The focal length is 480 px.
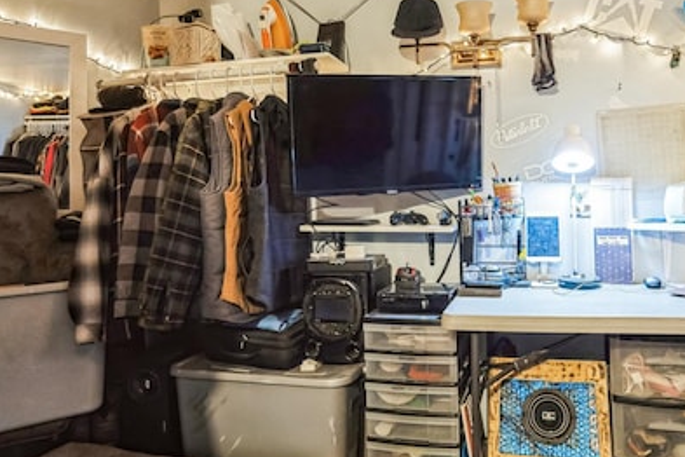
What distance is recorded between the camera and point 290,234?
2177mm

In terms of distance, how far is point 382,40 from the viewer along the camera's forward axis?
2383 mm

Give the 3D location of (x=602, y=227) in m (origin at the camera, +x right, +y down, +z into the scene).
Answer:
(1.18, 0.00, 2.01)

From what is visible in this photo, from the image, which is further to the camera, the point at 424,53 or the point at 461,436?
the point at 424,53

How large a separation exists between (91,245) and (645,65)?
249 cm

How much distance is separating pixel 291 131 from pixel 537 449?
1.60 meters

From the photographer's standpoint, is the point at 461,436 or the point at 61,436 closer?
the point at 461,436

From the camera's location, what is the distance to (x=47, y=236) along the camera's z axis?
83.6 inches

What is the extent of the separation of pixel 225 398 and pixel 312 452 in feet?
1.40

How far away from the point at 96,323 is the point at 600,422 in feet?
6.44

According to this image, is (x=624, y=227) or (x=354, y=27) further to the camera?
(x=354, y=27)

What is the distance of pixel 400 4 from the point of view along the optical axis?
2.31 metres

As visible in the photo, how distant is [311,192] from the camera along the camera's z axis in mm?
2053

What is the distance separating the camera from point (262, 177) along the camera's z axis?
1999mm

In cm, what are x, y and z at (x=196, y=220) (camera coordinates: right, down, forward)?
(-56, -4, 199)

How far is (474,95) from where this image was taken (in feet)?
6.78

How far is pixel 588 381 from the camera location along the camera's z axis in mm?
1783

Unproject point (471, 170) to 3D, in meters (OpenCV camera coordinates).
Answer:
(0.61, -0.27, 2.13)

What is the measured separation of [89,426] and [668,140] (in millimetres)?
2892

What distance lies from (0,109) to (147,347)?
1.28m

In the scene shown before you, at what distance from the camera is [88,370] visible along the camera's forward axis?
209cm
